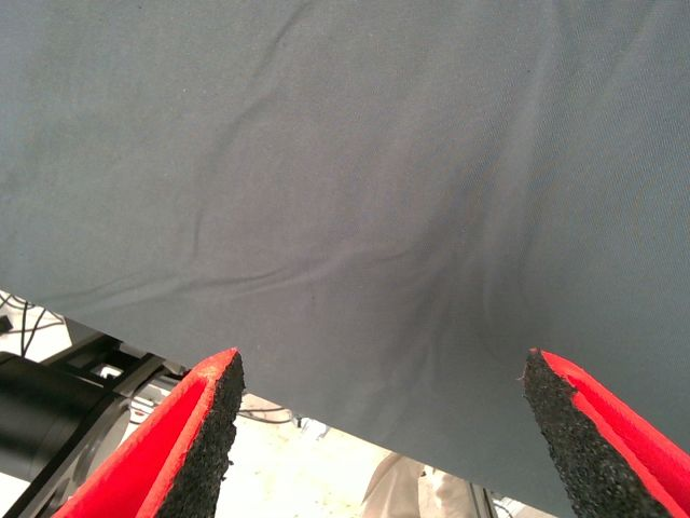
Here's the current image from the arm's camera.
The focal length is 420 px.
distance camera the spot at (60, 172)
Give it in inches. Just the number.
9.3
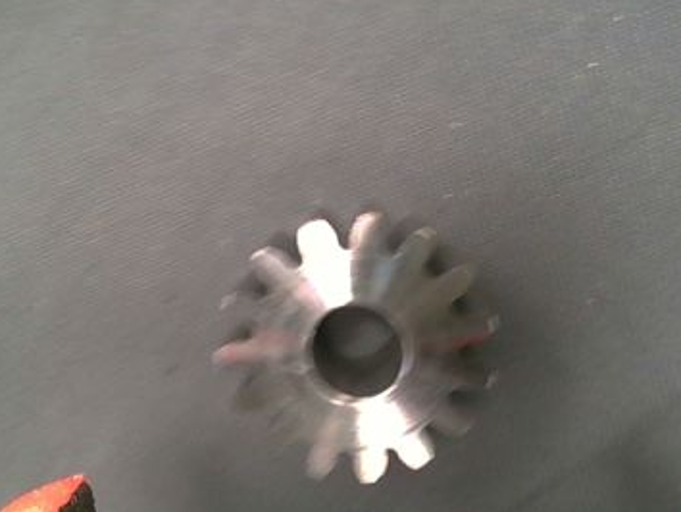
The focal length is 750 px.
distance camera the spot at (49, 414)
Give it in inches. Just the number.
5.4
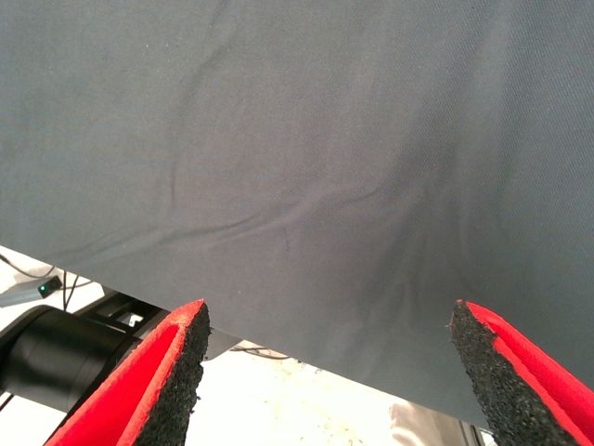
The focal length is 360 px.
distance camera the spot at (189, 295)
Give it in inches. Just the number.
9.8
